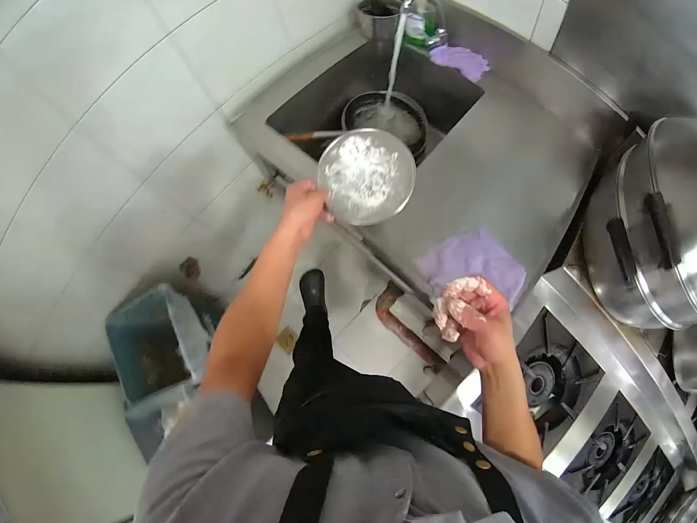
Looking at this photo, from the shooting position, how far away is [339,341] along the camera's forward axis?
1480 millimetres

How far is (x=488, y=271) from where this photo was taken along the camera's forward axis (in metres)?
0.610

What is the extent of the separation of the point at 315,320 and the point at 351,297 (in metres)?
0.308

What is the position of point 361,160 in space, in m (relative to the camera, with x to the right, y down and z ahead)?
(0.027, -0.195, 0.582)

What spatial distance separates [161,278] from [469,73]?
4.110 ft

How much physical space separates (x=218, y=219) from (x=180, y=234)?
168 mm

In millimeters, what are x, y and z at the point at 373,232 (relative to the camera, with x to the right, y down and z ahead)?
(53, -62, 669)

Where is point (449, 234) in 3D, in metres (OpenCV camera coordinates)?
(0.216, -0.056, 0.641)

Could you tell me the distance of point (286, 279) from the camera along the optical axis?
18.10 inches

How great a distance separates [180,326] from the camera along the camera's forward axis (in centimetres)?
89.0

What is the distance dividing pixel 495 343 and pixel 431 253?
0.322m

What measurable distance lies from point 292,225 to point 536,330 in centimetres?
62.1

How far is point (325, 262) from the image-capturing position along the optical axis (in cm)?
150.4

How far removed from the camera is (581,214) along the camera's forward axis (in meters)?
0.604

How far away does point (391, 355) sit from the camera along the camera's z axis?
4.632 ft

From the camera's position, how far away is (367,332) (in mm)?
1465

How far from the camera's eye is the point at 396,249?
0.651 m
